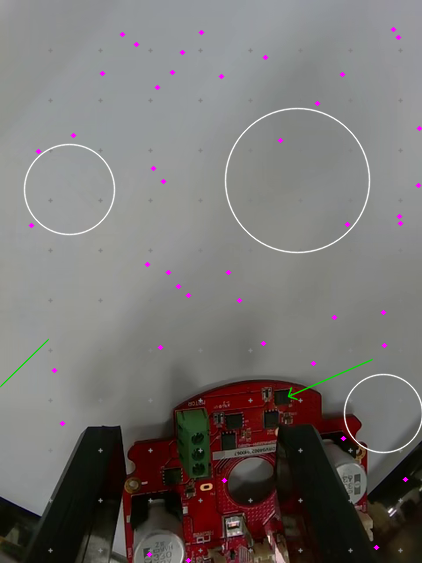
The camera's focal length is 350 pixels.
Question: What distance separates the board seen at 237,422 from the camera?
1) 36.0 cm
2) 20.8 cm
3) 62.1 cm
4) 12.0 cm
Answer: 4

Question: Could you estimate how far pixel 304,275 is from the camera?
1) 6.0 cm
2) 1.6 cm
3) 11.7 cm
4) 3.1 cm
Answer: 3

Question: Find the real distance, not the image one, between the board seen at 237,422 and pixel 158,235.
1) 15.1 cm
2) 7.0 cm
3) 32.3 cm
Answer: 2

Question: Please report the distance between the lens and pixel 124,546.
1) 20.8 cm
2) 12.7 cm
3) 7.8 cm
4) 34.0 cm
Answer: 2

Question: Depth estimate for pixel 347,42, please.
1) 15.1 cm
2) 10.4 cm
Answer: 2

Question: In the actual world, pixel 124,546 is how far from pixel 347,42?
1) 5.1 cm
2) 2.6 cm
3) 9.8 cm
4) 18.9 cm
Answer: 4

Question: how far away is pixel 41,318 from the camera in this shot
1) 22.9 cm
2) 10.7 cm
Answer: 2

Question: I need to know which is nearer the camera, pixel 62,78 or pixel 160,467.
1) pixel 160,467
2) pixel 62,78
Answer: 2

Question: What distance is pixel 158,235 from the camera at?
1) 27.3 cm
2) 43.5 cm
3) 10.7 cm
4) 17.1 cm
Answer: 3

